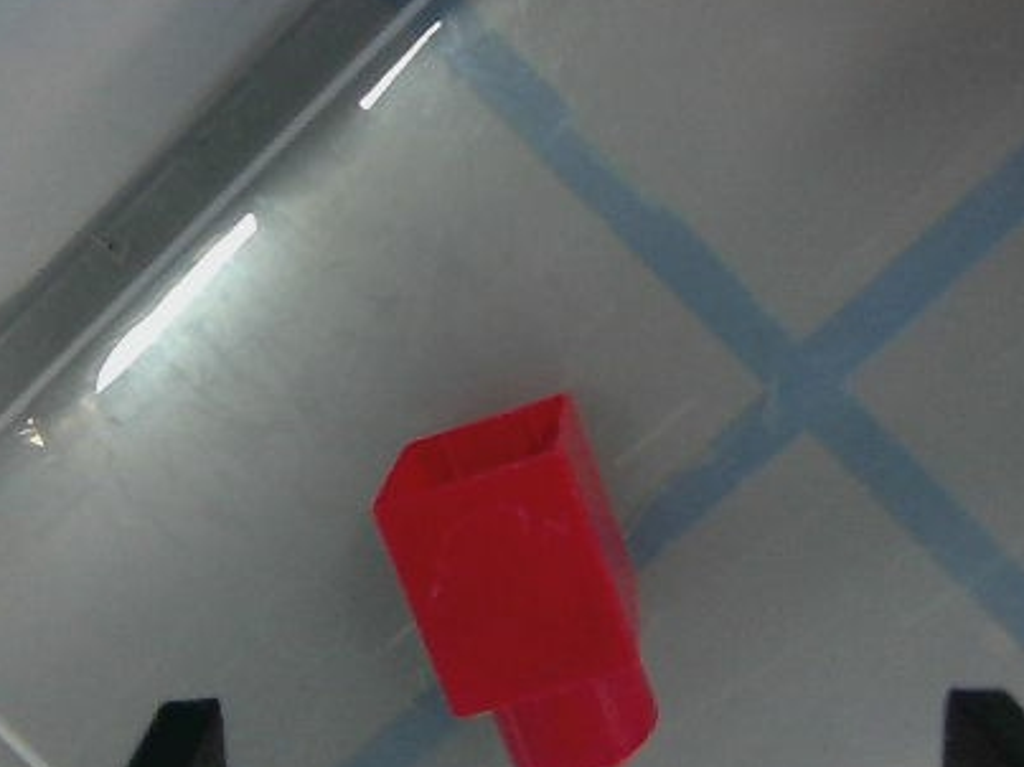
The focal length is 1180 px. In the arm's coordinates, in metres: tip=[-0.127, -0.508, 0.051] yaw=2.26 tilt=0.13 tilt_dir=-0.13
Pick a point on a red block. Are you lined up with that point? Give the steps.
Red block: pixel (496, 526)
Where the gripper would land: (577, 665)
Gap right in the picture: about -0.013 m
Gap up in the picture: about 0.021 m
Picture right, in the arm's axes = (cos(yaw), sin(yaw)) = (cos(2.26), sin(2.26)) = (-0.636, 0.772)
Picture up, in the arm's axes = (-sin(yaw), cos(yaw)) = (-0.772, -0.636)
Move = gap right * picture right + gap up * picture up = -0.013 * (-0.636, 0.772) + 0.021 * (-0.772, -0.636) = (-0.008, -0.023) m
New position = tip + move = (-0.127, -0.508) + (-0.008, -0.023) = (-0.135, -0.531) m
Distance to move = sqrt((-0.008)^2 + (-0.023)^2) = 0.024 m
Lined up (within 0.02 m)? 0.024 >= 0.02, so no
